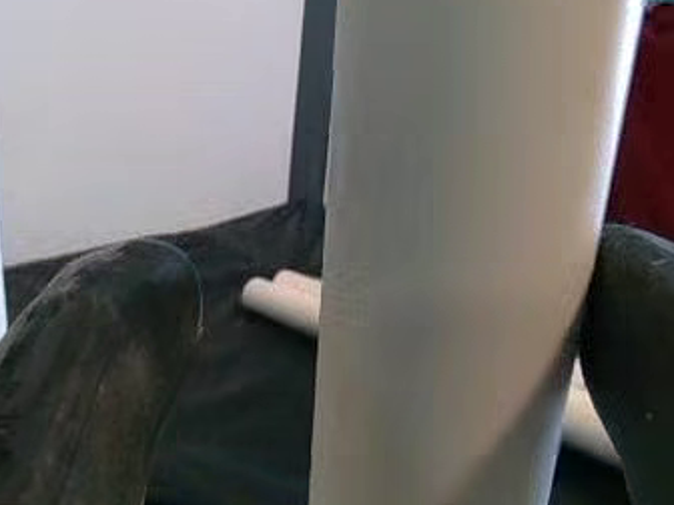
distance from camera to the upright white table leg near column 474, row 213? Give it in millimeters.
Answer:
About 82 millimeters.
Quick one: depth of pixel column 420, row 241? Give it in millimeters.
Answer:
That's 83 millimeters.
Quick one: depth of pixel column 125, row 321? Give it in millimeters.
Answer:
Maybe 79 millimeters.
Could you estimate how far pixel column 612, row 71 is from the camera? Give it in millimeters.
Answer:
It's roughly 82 millimeters from the lens.
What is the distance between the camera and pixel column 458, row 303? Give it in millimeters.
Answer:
Pixel column 458, row 303 sits about 84 millimeters away.
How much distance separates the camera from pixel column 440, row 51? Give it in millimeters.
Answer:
Estimated at 78 millimeters.
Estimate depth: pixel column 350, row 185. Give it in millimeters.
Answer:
I'd estimate 88 millimeters.
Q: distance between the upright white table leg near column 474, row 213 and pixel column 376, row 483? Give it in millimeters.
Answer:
~33 millimeters
